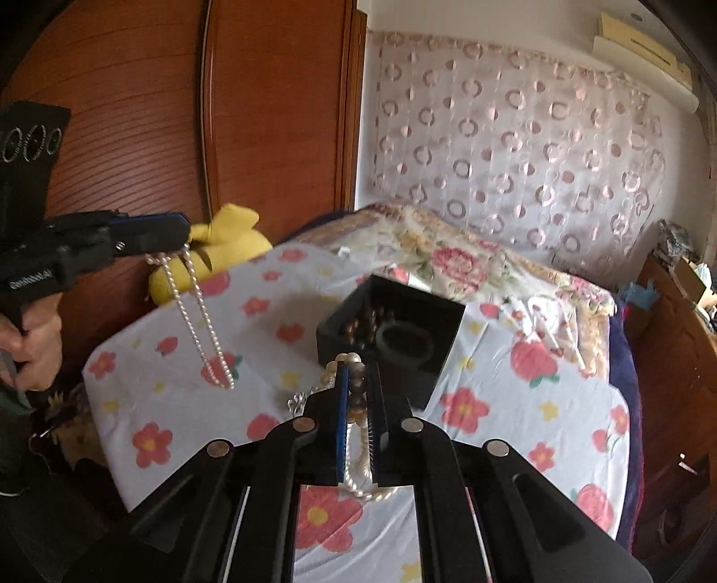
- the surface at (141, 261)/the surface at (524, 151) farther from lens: the surface at (524, 151)
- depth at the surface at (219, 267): 2.2 ft
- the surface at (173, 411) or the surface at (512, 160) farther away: the surface at (512, 160)
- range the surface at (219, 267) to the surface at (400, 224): 2.8 ft
